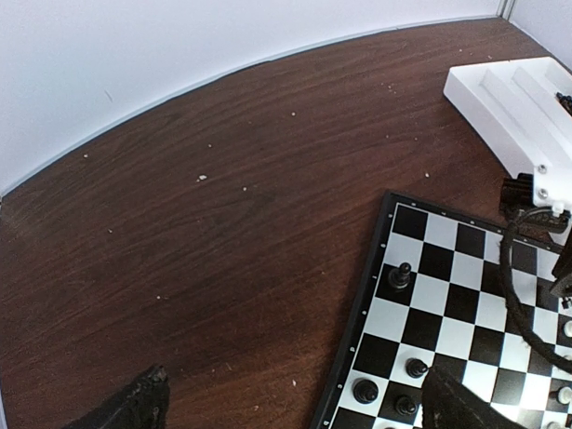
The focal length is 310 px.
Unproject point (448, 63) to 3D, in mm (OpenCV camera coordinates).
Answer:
(261, -246, 421)

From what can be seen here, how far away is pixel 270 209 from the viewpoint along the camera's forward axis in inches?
12.55

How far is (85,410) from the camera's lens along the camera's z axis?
22.9 centimetres

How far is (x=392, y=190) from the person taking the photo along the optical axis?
315 mm

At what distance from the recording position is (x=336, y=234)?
0.976 feet

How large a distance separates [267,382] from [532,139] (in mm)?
443

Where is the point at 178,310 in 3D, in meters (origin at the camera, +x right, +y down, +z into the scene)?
(-0.103, 0.090, 0.276)

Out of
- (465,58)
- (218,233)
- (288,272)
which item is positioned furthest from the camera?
(465,58)

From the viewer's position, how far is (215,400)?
0.232 metres

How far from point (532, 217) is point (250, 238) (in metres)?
0.243

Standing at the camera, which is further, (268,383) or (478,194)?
(478,194)

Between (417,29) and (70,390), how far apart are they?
0.746m

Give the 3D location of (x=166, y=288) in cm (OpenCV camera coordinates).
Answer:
(-11.8, 7.2, 28.8)

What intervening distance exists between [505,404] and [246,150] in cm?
37.3

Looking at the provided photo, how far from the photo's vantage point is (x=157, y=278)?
29.4 cm

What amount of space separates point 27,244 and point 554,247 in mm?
652

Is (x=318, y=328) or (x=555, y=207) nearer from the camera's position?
(x=555, y=207)

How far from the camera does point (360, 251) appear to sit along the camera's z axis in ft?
0.939

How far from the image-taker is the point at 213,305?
27.5cm

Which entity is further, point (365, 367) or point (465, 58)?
point (465, 58)

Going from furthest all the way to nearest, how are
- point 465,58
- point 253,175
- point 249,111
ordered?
point 465,58
point 249,111
point 253,175

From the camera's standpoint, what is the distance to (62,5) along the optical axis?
0.268 m

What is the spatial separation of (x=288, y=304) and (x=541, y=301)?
0.806ft
